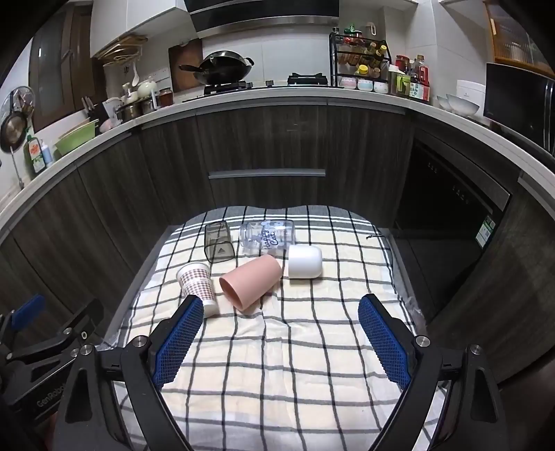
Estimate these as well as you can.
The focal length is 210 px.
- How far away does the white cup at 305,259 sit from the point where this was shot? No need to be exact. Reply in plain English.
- Somewhere near 39 centimetres.
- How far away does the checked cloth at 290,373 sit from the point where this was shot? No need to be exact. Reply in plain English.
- Somewhere near 28 centimetres.
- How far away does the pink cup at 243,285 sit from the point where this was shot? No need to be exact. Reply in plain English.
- Somewhere near 35 centimetres.
